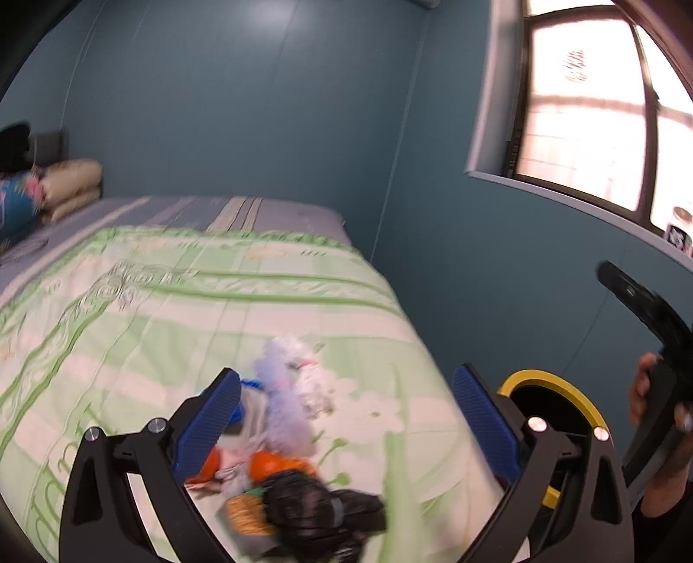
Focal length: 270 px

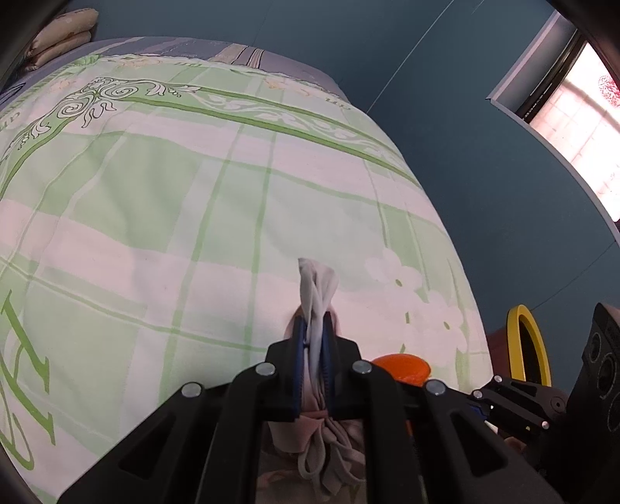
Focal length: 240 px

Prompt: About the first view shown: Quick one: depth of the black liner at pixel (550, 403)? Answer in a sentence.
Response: Its depth is about 36 centimetres.

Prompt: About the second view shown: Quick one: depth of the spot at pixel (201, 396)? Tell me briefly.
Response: Looks like 6 centimetres.

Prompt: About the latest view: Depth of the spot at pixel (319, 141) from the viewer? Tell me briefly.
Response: Close to 30 centimetres.

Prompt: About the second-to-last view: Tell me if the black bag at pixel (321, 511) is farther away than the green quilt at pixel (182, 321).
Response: nope

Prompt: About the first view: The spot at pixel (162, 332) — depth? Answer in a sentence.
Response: The depth is 35 centimetres.

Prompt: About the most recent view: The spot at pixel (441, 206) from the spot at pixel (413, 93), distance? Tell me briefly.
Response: ~73 centimetres

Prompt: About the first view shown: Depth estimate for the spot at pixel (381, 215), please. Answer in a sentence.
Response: Its depth is about 174 centimetres.

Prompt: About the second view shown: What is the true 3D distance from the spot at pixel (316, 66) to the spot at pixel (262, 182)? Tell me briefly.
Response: About 141 centimetres.

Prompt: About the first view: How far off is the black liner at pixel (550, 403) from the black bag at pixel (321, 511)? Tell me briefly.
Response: About 46 centimetres, straight-line.

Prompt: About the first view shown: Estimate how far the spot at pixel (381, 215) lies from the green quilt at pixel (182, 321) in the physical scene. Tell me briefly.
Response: Close to 156 centimetres.

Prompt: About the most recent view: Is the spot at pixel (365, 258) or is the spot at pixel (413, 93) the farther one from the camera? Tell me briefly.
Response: Farther: the spot at pixel (413, 93)

